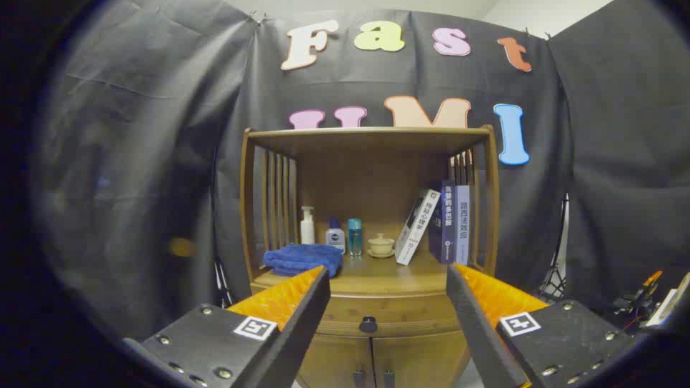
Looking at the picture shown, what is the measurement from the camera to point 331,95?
89.1 centimetres

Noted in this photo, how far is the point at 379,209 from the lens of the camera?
80.0 cm

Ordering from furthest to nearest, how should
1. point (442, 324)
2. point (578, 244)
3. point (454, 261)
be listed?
point (578, 244)
point (454, 261)
point (442, 324)

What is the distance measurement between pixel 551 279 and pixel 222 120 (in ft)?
6.27

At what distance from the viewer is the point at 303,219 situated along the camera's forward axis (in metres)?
0.84

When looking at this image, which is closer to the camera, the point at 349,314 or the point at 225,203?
the point at 349,314

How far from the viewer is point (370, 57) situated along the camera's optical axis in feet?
2.92

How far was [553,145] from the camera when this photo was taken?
73.4 cm

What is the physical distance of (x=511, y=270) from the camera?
831 millimetres

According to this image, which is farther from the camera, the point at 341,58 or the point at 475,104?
the point at 341,58

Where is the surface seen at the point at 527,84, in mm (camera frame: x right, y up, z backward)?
(900, 640, -789)

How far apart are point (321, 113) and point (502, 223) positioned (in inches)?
35.92

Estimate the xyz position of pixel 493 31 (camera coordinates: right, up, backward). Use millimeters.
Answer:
(830, 1127, -851)

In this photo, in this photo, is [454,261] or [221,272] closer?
[454,261]

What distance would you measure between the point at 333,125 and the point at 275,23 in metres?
0.88

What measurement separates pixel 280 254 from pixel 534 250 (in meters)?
1.09

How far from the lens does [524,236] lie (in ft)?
2.61

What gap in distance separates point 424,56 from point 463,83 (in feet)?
0.78

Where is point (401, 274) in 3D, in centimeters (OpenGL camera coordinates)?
(13.6, -23.6, -55.3)

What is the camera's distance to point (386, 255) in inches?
27.10

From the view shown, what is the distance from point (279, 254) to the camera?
55.6 cm

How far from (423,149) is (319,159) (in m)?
0.37

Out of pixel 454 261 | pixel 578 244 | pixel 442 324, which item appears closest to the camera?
pixel 442 324
